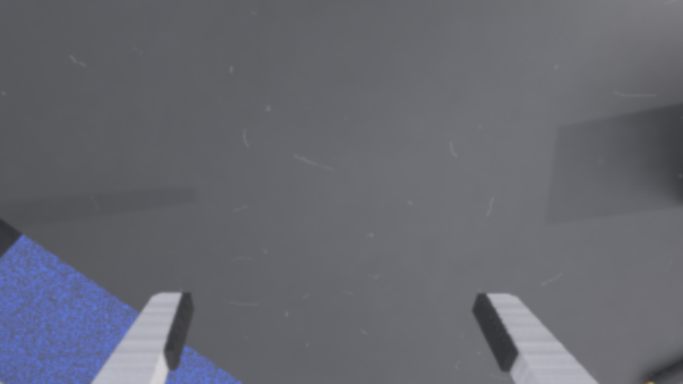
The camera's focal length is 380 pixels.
(1) Of the surface at (147, 288) and the plug at (682, 370), which is a longer way from the camera?
Solution: plug at (682, 370)
(2) What's the length of the vector from the surface at (222, 196) to the surface at (147, 288)? Answer in inches. Roughly is fine. Just the number.
Solution: 3
(3) I'd like to know which is nearer the camera: the surface at (345, 296) or the surface at (222, 196).
Solution: surface at (222, 196)
(4) Which has the larger depth value, the surface at (92, 204) or the surface at (500, 277)?
Solution: surface at (500, 277)
(5) the depth at the surface at (275, 233)? Answer in inches. Roughly is fine. Just the number.
Solution: 7
(6) Estimate the distance between the camera and the surface at (324, 176). Answer in inches. Roughly is fine. Just the number.
Solution: 6
(7) What's the length of the vector from the plug at (682, 370) to the surface at (500, 277)? Answer in inches. Roughly is fine. Just the number.
Solution: 6
(8) Tell me the distance between the surface at (324, 176) and the surface at (92, 204). Answer in inches. Roughly is fine. Just the number.
Solution: 4
